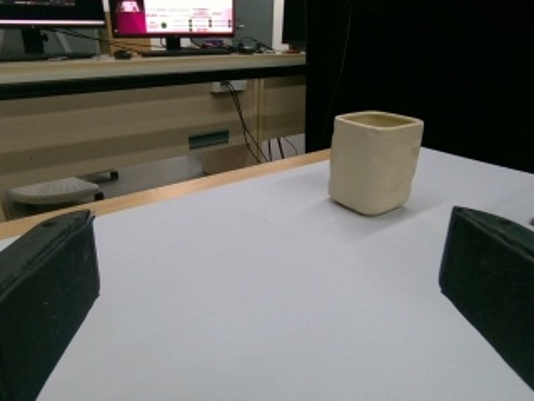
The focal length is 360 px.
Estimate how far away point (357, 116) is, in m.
0.46
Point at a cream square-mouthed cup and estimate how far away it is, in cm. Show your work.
Position in the image: (376, 159)
Edges: (331, 158), (415, 168)
Size in the image = sqrt((415 - 331)^2 + (168 - 158)^2) = 85 px
Physical size: about 9.8 cm
Distance = focal length * physical size / size in the image = 360 * 9.8 / 85 = 41.5 cm
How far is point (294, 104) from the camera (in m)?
1.91
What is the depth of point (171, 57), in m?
1.52
